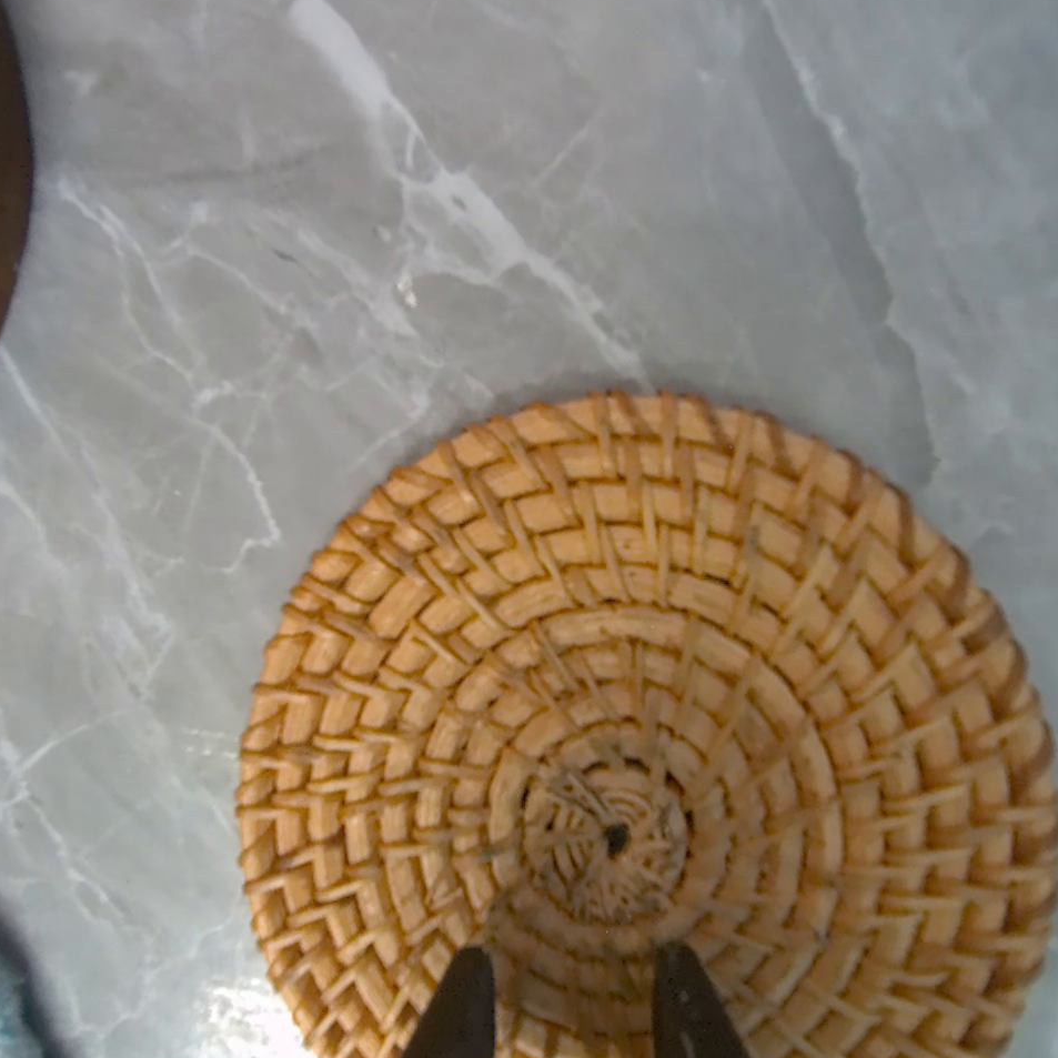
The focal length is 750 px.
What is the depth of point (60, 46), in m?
0.106
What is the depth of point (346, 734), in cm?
10.1
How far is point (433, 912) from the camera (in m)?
0.101
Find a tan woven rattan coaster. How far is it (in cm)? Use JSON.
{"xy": [645, 701], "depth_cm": 9.7}
